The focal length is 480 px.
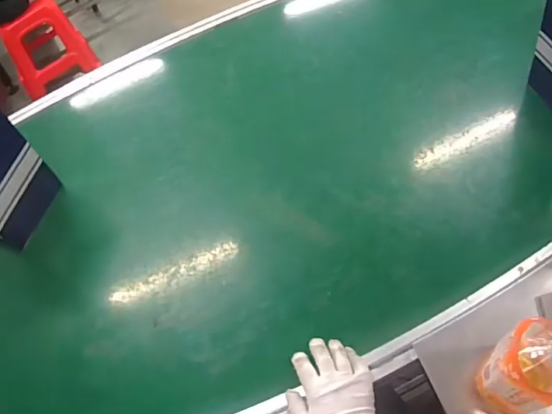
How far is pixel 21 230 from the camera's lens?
0.792 m

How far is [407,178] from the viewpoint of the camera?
0.753m

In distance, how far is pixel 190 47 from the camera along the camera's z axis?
3.315 feet

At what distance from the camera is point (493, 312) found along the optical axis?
0.592 meters

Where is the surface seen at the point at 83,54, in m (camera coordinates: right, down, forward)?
(-0.896, -0.725, 2.043)

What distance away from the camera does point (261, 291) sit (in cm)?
70.0

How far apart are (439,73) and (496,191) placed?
265 mm

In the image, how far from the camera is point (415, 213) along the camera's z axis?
72.6 centimetres

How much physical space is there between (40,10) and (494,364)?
6.896 feet

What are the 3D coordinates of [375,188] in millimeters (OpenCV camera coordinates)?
(160, -29, 751)

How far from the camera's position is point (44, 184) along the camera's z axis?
2.665 feet

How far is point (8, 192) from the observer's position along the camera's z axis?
28.90 inches

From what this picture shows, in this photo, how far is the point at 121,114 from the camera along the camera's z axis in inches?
36.73

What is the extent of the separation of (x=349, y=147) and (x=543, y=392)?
0.499m

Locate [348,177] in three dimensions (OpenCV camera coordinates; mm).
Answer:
(117, -47, 760)

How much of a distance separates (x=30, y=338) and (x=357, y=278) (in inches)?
22.03
